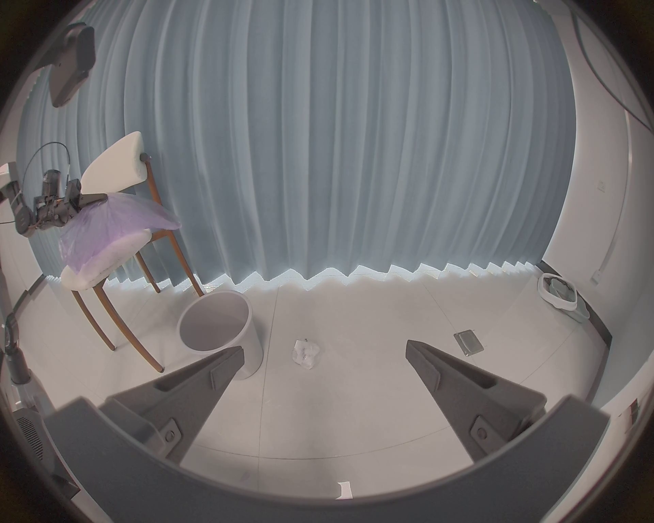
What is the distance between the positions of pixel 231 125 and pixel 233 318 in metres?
0.726

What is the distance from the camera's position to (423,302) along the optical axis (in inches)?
29.82

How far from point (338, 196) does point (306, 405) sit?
769 mm

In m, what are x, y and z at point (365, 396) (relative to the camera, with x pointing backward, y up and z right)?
(-0.453, -0.406, 0.116)

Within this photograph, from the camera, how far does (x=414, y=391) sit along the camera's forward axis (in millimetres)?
448

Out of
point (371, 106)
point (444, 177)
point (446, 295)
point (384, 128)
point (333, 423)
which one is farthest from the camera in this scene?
point (446, 295)

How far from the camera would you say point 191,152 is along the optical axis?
548 millimetres

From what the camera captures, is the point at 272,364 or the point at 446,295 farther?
the point at 446,295

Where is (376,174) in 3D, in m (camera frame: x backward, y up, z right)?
(-0.668, 0.361, 0.203)

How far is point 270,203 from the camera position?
0.696m

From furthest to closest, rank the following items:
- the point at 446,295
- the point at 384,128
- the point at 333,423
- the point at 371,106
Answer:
the point at 446,295 → the point at 384,128 → the point at 371,106 → the point at 333,423

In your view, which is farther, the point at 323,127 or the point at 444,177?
the point at 444,177

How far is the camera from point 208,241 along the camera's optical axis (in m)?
0.769

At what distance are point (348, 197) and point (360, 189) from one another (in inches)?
2.52

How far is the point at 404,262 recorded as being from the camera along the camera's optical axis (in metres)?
0.900

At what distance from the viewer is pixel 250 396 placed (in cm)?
44.2

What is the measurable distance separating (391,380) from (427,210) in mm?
714

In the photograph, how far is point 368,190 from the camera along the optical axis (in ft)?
2.331

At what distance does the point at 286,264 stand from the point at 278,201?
1.081ft

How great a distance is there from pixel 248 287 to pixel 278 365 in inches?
18.20

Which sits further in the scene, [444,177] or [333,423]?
[444,177]

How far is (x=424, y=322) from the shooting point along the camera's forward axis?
2.178 feet

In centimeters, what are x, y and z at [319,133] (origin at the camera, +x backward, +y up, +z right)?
(-55.7, 47.1, -2.7)
